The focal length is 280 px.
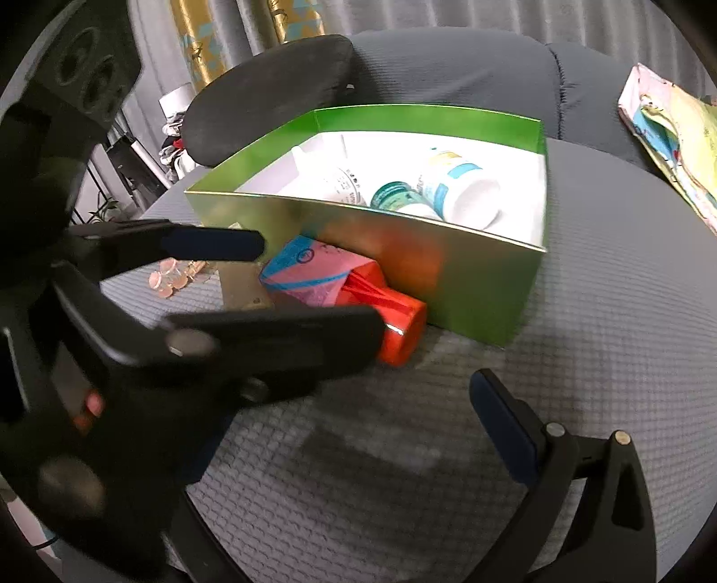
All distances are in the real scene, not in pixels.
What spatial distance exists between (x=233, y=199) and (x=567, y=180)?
0.334m

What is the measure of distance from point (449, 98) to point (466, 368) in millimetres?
464

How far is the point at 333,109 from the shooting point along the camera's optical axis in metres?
0.276

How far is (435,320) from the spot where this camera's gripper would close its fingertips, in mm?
48

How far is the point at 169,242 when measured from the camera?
106 mm

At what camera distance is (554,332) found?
0.129 metres

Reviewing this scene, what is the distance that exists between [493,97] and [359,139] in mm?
285

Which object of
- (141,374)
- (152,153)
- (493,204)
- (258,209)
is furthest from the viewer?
(152,153)

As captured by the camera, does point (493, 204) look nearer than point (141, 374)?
No

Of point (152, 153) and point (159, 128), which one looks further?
point (152, 153)

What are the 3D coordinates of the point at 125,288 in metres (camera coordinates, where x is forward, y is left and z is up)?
(0.251, 0.293, 0.006)

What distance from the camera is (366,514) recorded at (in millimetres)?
92

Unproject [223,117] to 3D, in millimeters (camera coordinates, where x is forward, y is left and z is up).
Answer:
(371, 243, 312)

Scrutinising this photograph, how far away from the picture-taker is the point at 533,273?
0.088m

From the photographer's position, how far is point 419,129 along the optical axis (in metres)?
0.247

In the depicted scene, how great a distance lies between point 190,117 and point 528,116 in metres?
0.642

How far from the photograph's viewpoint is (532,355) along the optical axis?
0.124 m

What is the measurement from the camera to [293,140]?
0.283 meters

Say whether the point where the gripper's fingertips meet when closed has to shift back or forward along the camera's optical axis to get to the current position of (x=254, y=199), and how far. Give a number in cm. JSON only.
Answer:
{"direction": "forward", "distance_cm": 1.9}

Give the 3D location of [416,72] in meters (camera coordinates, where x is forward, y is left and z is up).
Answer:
(0.363, -0.100, 0.390)

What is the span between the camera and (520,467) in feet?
0.199

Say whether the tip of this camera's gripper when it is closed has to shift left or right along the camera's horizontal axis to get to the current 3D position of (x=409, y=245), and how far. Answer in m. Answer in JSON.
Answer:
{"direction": "right", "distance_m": 0.020}

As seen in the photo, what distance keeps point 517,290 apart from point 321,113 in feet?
1.026

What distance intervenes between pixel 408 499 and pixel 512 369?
8.2cm

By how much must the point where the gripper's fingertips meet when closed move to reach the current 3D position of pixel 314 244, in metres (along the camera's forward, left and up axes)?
(0.010, 0.025, 0.062)

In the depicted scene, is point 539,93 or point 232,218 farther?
point 539,93

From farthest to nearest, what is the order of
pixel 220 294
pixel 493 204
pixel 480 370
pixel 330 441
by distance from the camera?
pixel 220 294 → pixel 493 204 → pixel 330 441 → pixel 480 370
